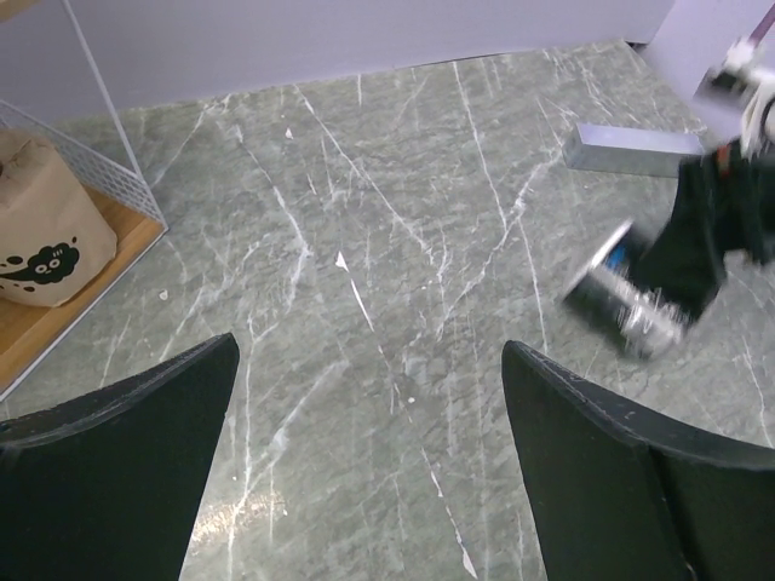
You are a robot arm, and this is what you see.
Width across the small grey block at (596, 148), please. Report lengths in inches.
Best guess: 2 in.

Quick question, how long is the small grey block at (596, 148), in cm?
I'd guess 15 cm.

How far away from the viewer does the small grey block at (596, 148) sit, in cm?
Its depth is about 58 cm.

